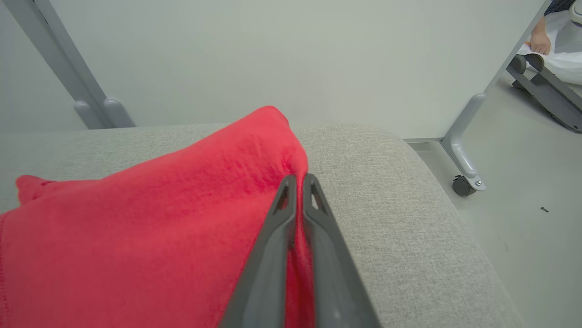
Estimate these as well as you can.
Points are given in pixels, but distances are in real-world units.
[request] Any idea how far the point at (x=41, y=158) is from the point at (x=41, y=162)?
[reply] 0.9 centimetres
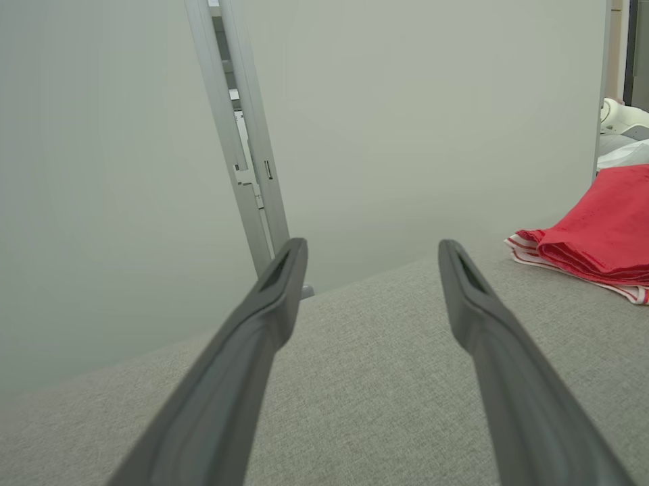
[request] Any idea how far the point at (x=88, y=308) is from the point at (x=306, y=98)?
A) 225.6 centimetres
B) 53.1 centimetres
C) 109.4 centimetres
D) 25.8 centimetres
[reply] B) 53.1 centimetres
